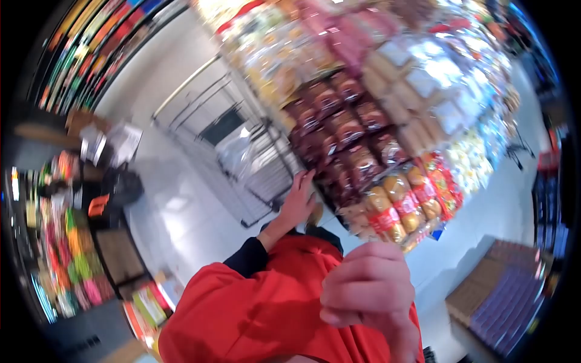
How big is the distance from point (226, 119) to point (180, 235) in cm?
158.2

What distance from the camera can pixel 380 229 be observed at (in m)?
0.471

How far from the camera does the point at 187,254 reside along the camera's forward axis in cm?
183.5

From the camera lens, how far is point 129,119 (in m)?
1.762

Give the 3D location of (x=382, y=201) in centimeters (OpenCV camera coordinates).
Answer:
(24.5, 5.3, 44.6)

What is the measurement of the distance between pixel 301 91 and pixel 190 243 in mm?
2034

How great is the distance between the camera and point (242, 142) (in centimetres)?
112.0

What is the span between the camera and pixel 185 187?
1815 millimetres

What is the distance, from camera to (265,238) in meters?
0.479

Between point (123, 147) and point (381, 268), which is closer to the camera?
point (381, 268)

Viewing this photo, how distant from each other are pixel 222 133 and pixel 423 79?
3.521 ft

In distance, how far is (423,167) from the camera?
442 mm

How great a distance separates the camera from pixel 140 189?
1.869 m

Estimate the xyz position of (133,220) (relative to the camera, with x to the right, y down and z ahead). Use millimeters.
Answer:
(-2134, 546, 1831)

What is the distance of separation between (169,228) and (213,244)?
61.4 cm

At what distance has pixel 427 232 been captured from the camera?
447 mm

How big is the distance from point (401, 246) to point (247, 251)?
44.5cm

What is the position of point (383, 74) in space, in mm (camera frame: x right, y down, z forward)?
(226, -258, 355)

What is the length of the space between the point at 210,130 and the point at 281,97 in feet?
2.138
